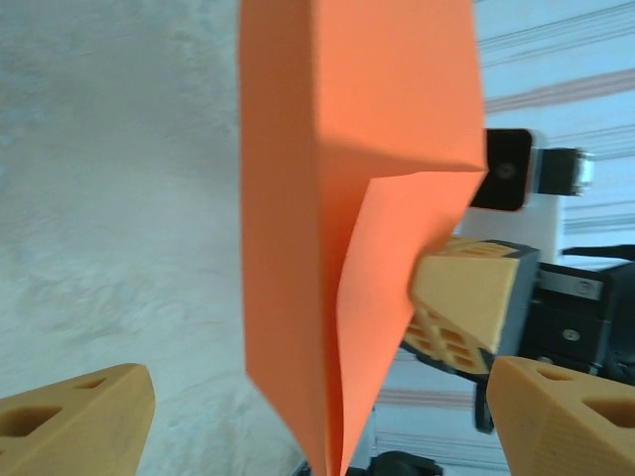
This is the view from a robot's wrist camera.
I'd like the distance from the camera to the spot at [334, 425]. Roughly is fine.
roughly 11cm

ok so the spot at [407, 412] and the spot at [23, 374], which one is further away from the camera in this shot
the spot at [407, 412]

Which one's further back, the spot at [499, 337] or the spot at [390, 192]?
the spot at [499, 337]

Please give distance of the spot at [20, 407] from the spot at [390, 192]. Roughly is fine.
roughly 10cm

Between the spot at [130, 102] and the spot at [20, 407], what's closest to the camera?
the spot at [20, 407]

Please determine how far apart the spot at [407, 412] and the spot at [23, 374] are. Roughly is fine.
roughly 69cm

